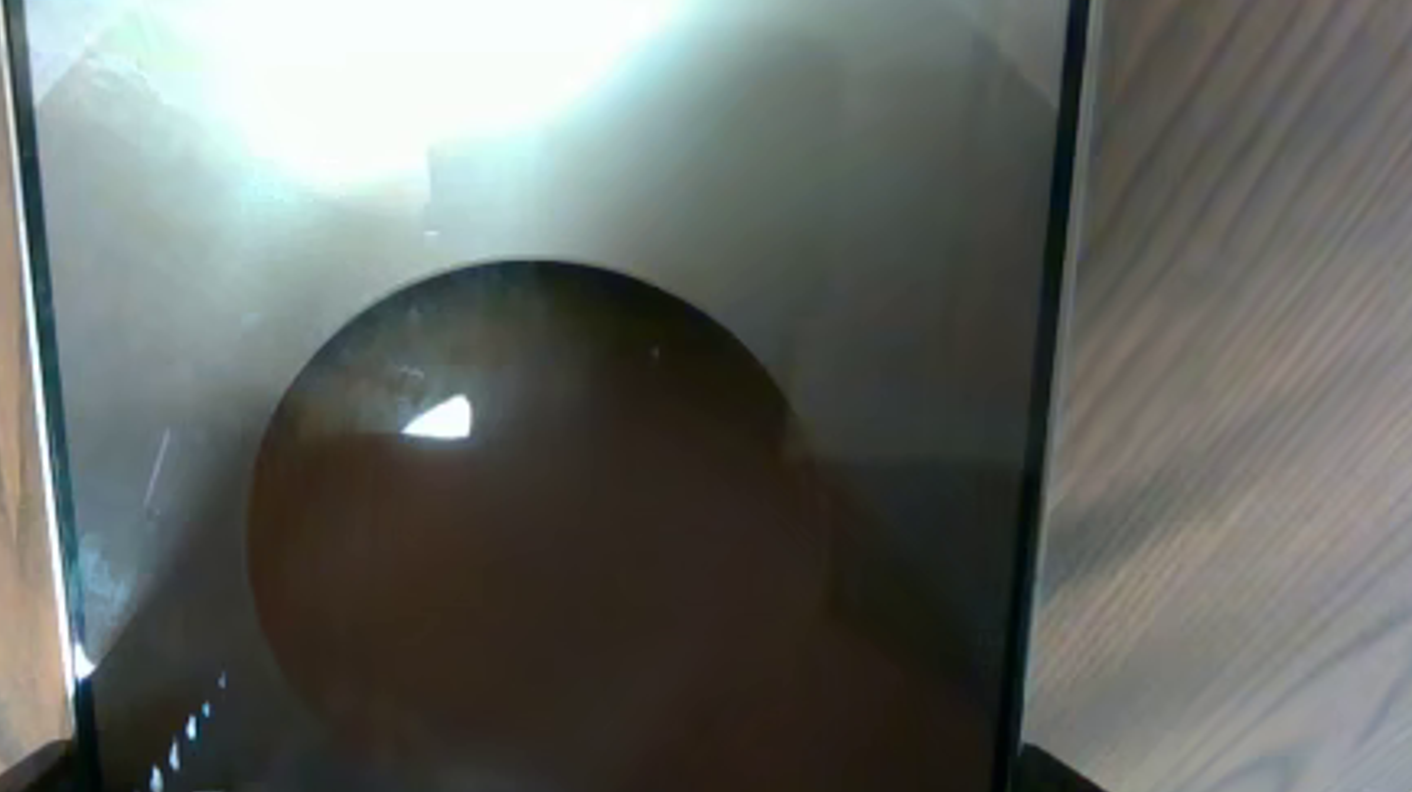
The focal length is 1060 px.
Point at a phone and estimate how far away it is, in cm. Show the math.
Position in the image: (549, 151)
Opposite edges: (44, 431), (1048, 431)
Size in pixels = 1048 - 44 = 1004 px
Physical size ≈ 7.9 cm
Depth = focal length · physical size / size in pixels = 1060 · 7.9 / 1004 = 8.3 cm
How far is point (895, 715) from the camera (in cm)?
8.7
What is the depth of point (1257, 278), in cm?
23.9
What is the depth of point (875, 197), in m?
0.080
